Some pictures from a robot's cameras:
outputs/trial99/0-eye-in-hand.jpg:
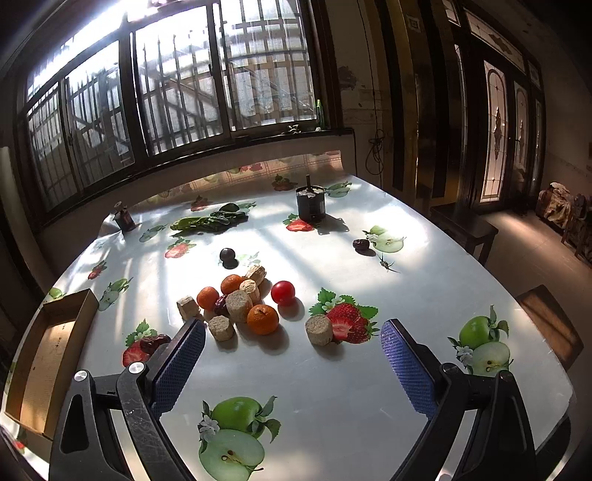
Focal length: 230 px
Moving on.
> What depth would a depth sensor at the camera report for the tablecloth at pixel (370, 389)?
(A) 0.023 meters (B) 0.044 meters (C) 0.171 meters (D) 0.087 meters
C
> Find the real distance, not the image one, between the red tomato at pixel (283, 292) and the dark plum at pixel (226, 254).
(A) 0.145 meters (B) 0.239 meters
A
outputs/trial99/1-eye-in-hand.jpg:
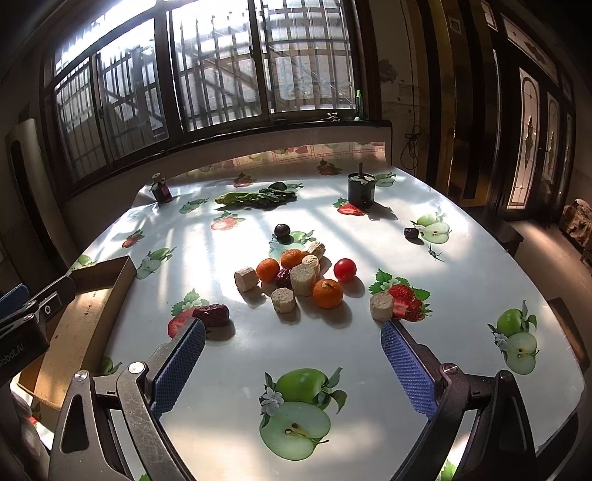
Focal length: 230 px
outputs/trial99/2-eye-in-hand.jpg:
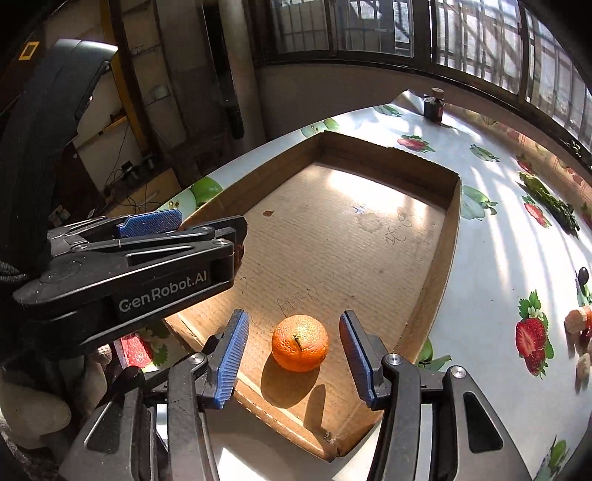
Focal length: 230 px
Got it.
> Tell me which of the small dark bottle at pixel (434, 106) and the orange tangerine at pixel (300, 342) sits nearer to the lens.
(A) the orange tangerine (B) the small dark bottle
A
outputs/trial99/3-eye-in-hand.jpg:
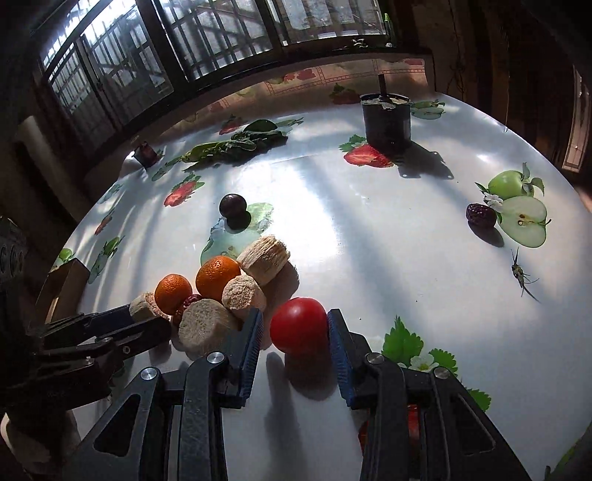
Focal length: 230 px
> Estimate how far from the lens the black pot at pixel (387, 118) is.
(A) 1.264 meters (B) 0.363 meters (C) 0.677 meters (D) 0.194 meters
D
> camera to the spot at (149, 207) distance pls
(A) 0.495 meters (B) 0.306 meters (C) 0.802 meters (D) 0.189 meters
B
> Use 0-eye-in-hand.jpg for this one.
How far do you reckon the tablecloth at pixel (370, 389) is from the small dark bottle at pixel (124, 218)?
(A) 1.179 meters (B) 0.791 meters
B
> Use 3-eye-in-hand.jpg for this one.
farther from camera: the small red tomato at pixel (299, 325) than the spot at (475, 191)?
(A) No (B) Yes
A
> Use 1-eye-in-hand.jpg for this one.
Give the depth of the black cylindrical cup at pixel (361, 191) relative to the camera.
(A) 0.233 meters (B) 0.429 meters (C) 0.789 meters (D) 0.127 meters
B
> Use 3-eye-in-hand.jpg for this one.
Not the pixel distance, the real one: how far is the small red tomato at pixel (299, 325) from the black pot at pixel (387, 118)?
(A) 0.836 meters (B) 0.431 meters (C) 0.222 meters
C
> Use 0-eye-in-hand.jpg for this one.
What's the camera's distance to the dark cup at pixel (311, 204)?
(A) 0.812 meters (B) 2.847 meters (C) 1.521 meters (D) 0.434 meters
D
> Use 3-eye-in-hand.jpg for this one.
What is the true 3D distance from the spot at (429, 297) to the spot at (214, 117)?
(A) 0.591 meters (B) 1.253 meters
A
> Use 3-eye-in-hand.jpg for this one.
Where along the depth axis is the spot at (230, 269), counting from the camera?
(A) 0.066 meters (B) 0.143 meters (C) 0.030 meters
B
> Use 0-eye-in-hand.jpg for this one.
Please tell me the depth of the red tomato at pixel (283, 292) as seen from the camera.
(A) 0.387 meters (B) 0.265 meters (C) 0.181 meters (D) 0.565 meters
B
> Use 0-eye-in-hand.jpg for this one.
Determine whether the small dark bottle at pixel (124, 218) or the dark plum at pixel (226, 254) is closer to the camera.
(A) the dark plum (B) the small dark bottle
A
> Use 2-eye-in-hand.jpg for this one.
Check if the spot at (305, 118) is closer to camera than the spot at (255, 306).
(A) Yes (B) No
B
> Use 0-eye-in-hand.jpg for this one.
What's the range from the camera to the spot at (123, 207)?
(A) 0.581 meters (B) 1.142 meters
A
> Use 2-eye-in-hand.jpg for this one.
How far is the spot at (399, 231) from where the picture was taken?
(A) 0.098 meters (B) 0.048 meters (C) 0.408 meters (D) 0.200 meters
D
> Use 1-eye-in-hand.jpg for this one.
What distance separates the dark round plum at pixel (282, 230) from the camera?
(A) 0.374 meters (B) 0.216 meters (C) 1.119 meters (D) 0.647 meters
A
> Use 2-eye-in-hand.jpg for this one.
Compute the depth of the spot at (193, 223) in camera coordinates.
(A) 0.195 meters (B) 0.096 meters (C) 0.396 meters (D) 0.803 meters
A
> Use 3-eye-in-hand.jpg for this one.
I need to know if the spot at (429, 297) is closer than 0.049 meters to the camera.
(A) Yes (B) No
B
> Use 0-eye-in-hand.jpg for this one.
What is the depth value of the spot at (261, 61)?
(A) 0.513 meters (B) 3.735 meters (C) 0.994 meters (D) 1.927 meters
C
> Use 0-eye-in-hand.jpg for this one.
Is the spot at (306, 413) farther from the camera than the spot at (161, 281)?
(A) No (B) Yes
A
